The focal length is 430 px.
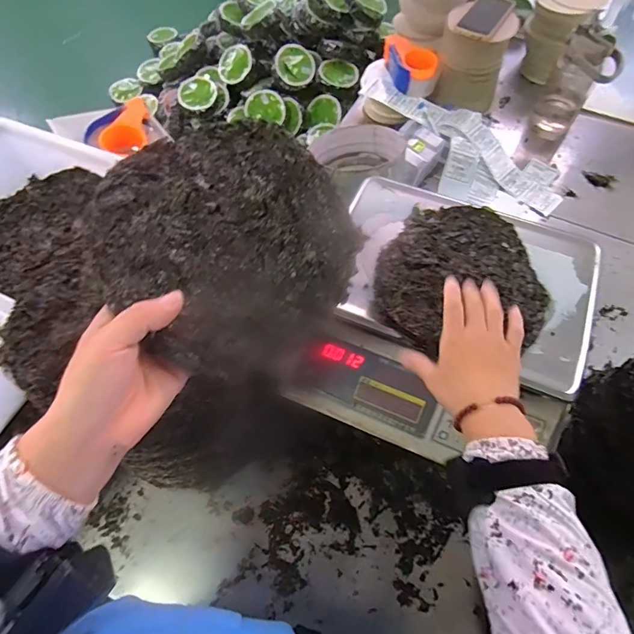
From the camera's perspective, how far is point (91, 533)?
682mm

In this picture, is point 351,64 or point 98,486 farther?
point 351,64

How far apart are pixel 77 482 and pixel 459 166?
965mm

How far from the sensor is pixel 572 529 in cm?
29.6

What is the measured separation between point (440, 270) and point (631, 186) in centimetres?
80.8

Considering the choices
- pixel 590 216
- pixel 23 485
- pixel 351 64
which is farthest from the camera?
pixel 351 64

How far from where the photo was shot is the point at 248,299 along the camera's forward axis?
1.050ft

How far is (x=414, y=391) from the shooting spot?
1.758 feet

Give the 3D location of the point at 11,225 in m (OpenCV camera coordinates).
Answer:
(-0.506, -0.152, 0.707)

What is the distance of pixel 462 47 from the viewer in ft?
3.265

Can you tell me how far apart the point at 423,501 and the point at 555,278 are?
1.294ft

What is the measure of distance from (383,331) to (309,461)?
1.077 ft

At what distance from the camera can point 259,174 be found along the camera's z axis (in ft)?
1.078

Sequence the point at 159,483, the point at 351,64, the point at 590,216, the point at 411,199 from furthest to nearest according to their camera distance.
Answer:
the point at 351,64 > the point at 590,216 > the point at 159,483 > the point at 411,199

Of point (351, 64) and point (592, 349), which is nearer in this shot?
point (592, 349)

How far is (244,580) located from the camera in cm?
64.6

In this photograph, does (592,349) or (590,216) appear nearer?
(592,349)

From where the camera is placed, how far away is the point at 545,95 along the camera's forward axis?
116.3 cm

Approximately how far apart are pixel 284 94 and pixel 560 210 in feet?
4.229

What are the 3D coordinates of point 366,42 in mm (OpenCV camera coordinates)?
(205, -1133, 1764)

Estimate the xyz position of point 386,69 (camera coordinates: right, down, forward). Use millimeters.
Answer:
(176, -626, 1082)

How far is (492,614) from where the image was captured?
0.288m

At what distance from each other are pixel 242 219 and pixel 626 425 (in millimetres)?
465
